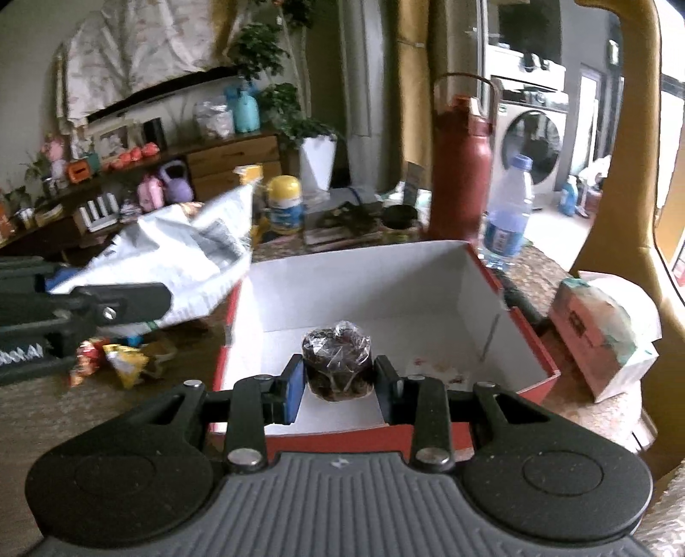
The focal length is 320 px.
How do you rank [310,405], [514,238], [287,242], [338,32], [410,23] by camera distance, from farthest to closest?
1. [338,32]
2. [410,23]
3. [287,242]
4. [514,238]
5. [310,405]

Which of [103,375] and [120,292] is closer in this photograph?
[120,292]

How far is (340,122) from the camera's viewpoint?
1680mm

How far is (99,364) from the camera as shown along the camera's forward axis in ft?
1.16

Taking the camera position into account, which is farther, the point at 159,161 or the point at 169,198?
the point at 169,198

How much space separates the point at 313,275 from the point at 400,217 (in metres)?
0.19

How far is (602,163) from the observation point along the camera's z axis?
5.227 ft

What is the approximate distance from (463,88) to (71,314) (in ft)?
5.23

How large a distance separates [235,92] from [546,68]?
5.755ft

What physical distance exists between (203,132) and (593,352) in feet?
5.95

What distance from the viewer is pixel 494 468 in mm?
50

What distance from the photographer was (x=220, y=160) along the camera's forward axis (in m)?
1.51

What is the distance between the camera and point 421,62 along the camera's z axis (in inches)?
48.91

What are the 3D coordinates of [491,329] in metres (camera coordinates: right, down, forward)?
(0.165, 0.046, 0.318)

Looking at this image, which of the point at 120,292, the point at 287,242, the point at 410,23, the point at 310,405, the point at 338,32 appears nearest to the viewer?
the point at 120,292

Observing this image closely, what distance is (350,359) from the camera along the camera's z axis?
0.13 metres

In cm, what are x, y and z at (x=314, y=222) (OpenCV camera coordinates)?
(-4.8, -12.3, 60.5)

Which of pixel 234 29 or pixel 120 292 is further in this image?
pixel 234 29

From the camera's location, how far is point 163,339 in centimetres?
38.9

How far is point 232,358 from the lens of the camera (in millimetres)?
266

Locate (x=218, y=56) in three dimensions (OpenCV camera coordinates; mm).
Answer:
(-656, -1256, 1329)

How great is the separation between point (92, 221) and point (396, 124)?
191.5 cm

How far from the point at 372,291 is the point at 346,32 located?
1.55 meters
